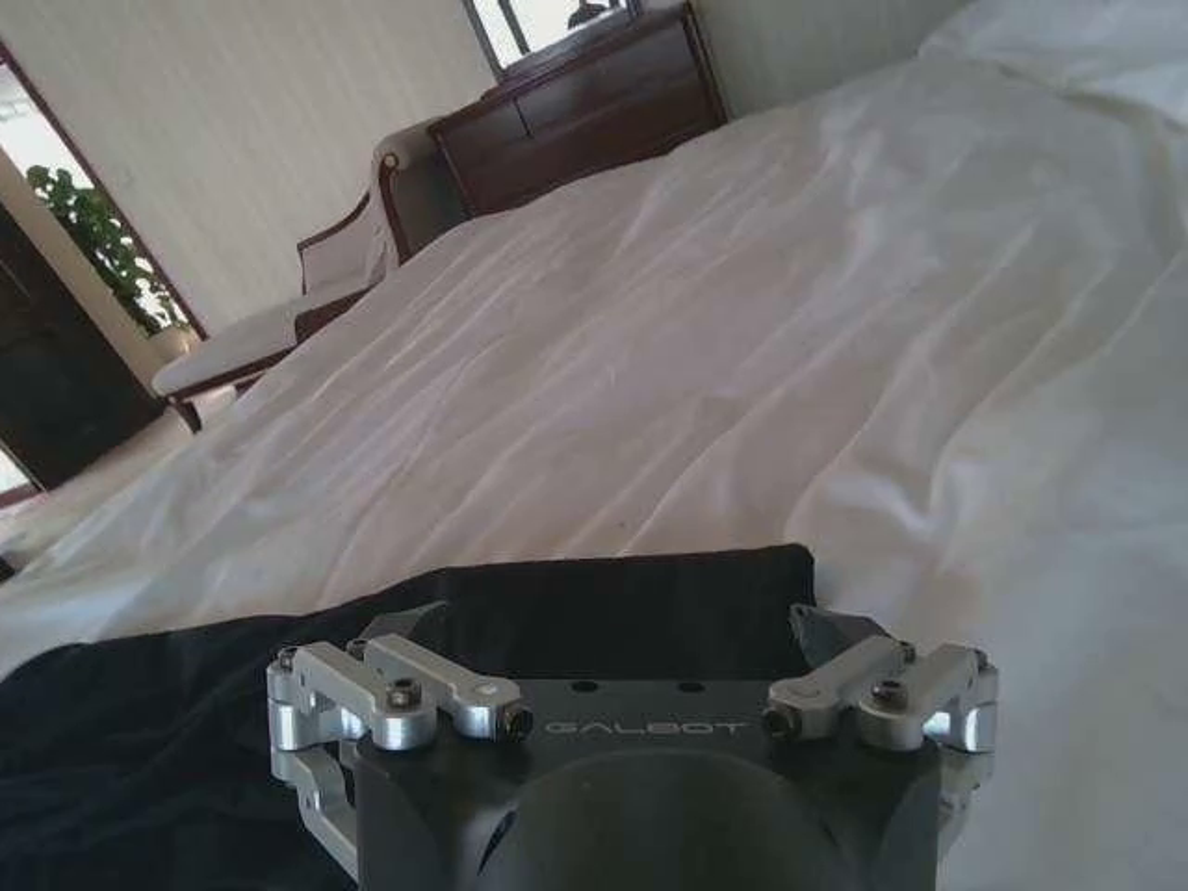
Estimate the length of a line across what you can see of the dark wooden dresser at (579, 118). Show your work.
Actual size ≈ 112.5 cm
Opposite edges: (455, 177), (706, 59)
Size in the image = √((706 - 455)² + (177 - 59)²) = 277 px
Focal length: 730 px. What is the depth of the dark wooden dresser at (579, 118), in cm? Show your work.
Depth = focal length × actual size / size in the image = 730 × 112.5 / 277 = 296.5 cm
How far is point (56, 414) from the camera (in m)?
4.32
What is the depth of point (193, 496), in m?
0.74
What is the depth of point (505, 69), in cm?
325.5
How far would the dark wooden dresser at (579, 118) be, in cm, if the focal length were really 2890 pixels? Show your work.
Depth = focal length × actual size / size in the image = 2890 × 112.5 / 277 = 1173.7 cm
